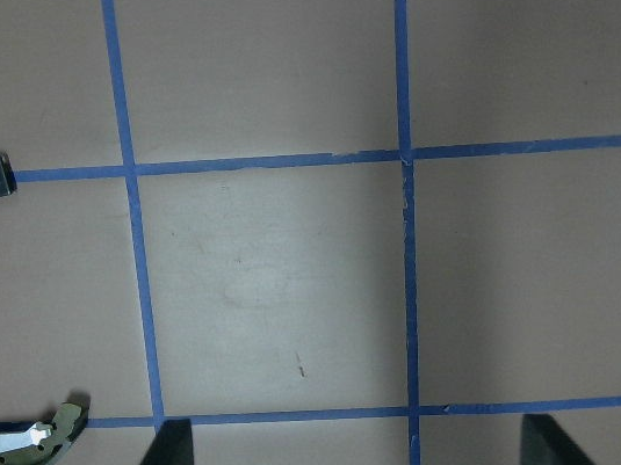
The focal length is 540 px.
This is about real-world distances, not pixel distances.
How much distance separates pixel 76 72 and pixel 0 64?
0.212 ft

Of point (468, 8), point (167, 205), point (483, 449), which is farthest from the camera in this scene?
point (483, 449)

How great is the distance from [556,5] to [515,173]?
0.138m

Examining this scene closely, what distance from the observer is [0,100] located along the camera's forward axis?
461 mm

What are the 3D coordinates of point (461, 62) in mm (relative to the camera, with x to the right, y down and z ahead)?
(125, -141, 446)

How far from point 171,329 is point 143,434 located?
0.364 ft

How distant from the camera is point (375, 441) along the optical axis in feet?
1.676

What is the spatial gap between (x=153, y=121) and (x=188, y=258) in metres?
0.123

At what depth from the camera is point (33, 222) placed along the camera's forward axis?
481 mm

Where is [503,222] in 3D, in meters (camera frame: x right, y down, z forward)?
(0.168, -0.009, 0.469)

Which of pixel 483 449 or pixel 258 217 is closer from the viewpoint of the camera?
pixel 258 217

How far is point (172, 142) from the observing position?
1.523ft

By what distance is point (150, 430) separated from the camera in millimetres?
515

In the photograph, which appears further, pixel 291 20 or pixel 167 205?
pixel 167 205

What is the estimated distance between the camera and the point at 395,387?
501 mm

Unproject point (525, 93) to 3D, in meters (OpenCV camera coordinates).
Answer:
(0.179, -0.116, 0.449)

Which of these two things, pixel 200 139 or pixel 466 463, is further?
pixel 466 463

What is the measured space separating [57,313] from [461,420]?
15.30 inches

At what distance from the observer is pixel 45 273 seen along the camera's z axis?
1.604 feet

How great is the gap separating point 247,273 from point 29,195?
0.670ft

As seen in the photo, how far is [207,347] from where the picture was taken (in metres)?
0.498

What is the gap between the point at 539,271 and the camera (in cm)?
47.7

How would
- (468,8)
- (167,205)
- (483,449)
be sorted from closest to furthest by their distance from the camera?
(468,8) → (167,205) → (483,449)
